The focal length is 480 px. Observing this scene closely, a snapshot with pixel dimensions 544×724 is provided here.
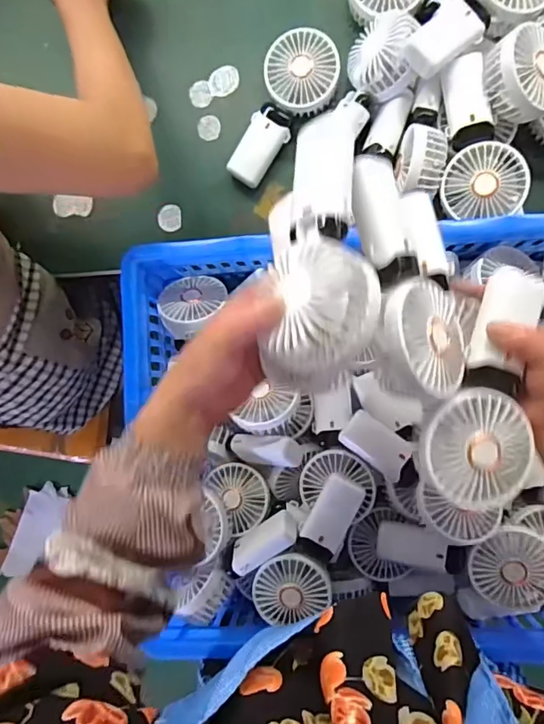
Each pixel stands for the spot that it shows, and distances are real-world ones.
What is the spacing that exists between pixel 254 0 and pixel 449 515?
66.2 cm

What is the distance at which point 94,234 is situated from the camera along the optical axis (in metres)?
0.652

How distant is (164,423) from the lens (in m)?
0.347

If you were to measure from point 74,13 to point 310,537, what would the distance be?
0.619 m

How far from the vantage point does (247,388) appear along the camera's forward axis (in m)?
0.385

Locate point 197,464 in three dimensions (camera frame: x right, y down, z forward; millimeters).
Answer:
(-57, 79, 368)

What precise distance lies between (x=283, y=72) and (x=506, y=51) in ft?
0.788

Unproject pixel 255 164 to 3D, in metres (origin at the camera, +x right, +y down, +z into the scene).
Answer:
(-0.020, -0.240, 0.600)

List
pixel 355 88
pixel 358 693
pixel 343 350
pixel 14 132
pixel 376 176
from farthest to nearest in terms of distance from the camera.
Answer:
pixel 355 88
pixel 14 132
pixel 376 176
pixel 343 350
pixel 358 693

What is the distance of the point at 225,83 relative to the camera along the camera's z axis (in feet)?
2.071

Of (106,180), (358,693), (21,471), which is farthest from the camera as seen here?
(21,471)

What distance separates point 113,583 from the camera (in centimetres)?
33.4

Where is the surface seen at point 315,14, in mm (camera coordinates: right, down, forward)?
(54, -426, 611)

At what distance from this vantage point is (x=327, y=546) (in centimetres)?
52.3

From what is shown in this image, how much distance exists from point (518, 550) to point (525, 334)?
272mm

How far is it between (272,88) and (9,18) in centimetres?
38.6

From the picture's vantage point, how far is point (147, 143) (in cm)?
52.5

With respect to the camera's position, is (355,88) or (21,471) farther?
(21,471)

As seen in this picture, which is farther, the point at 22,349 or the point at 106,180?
the point at 22,349

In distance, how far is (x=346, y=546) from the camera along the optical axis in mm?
575

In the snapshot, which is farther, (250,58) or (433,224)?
(250,58)

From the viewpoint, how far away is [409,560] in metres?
0.530

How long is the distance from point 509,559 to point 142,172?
0.566m
